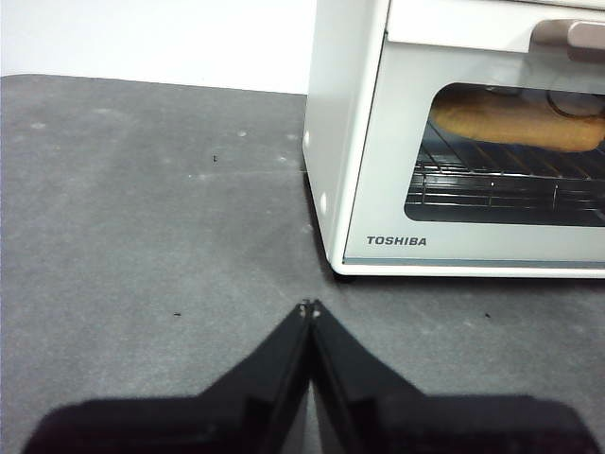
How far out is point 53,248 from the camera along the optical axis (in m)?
0.319

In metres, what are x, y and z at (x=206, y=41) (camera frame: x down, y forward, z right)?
(-0.284, 0.657, -0.157)

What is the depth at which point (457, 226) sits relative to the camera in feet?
0.914

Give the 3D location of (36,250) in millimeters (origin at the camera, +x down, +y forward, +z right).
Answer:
(16, 315, -199)

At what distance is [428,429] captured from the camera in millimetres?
52

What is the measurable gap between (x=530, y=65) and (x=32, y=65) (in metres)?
0.701

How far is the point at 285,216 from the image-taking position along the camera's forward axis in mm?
389

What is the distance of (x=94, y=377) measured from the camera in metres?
0.234

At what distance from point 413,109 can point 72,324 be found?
0.773 feet

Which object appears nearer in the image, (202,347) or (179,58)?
(202,347)

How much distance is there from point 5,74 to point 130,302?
1.907 ft

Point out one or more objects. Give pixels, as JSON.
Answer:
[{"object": "corn", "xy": [515, 117]}]

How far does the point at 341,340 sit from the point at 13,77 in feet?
2.423

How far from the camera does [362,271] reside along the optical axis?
11.40 inches

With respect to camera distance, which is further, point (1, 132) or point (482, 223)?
point (1, 132)

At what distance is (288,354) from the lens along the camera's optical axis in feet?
0.308

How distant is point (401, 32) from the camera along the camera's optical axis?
0.674ft

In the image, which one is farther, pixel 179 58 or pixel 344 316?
pixel 179 58
